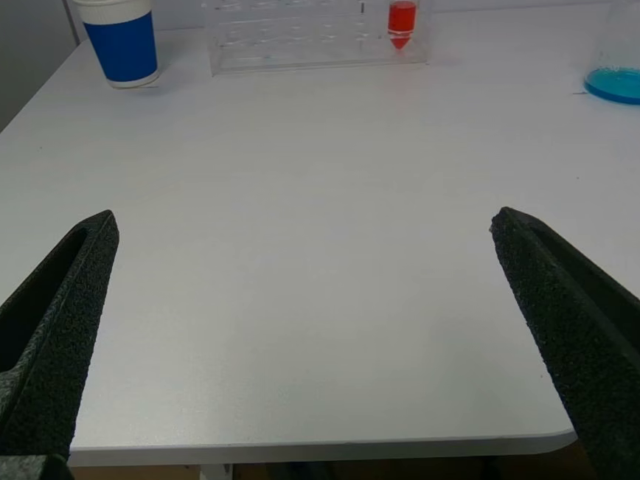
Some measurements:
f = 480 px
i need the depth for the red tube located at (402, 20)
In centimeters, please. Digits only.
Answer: 50.7
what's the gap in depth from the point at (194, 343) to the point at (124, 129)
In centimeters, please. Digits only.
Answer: 18.2
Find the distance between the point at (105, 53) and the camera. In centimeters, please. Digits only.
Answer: 47.6
